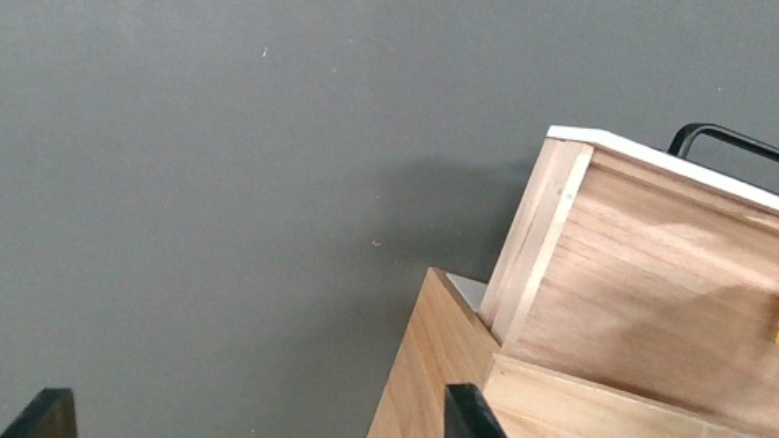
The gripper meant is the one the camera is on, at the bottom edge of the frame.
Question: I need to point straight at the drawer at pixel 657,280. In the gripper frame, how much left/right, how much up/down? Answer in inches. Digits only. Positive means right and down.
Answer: [10.9, 1.3]

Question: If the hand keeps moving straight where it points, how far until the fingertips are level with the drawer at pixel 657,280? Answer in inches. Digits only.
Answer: 12.1

